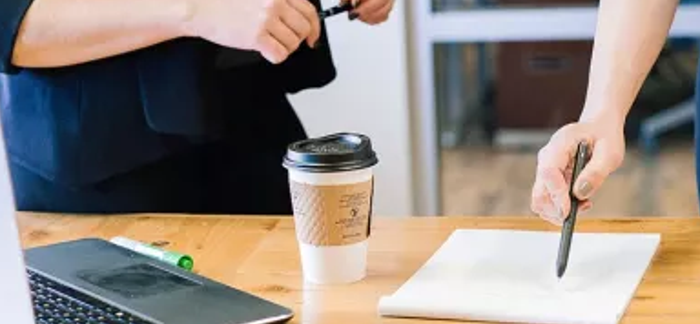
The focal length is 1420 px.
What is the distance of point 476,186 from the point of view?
3.98 metres

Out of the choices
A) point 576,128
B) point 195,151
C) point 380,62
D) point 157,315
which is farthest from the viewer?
point 380,62

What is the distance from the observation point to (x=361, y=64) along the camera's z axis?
10.8 ft

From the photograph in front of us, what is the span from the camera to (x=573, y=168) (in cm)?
142

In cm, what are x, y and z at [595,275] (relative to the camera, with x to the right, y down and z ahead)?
(23, 11, 133)

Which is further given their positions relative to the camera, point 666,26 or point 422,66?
point 422,66

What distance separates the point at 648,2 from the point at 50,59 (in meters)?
0.69

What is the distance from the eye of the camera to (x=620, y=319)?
1.22m

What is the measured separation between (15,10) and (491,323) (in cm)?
67

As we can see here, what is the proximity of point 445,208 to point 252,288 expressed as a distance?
2.45m

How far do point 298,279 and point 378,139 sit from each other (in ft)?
6.40

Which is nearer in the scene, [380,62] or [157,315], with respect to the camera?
[157,315]

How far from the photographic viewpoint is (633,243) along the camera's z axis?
1.44 metres

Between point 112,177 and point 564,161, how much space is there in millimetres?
574

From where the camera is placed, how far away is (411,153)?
11.0ft

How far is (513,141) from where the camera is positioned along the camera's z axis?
3995mm

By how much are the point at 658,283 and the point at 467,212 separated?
2503mm

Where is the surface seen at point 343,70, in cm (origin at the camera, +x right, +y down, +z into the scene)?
(-1, -21, 327)

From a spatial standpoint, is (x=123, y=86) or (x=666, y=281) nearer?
(x=666, y=281)

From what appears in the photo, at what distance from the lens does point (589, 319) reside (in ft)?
3.95

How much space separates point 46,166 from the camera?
169 centimetres

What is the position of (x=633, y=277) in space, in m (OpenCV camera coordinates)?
(0.26, 0.11, 1.32)

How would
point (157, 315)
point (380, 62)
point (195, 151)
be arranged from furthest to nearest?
point (380, 62) > point (195, 151) > point (157, 315)
